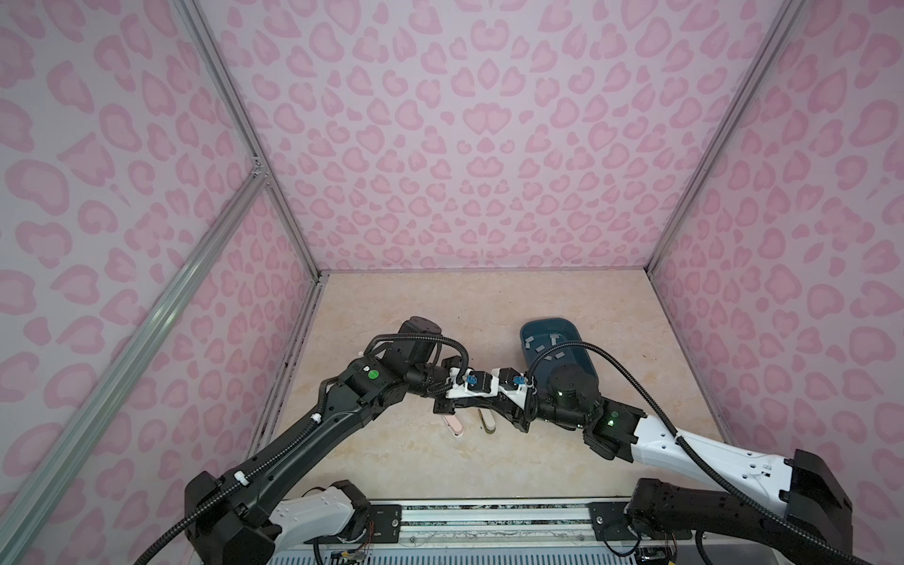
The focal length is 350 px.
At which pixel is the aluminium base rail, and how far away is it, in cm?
(615, 524), 74.4 cm
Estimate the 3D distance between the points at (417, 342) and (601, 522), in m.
0.577
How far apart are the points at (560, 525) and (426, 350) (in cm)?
51.8
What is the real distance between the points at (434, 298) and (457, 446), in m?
0.483
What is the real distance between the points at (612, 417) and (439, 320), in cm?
62.7
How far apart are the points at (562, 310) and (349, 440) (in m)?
0.724
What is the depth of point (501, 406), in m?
0.653
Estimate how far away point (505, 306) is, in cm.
113.7
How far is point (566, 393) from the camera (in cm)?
55.7
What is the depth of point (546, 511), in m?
0.773
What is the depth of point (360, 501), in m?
0.654
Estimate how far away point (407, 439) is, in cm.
86.9
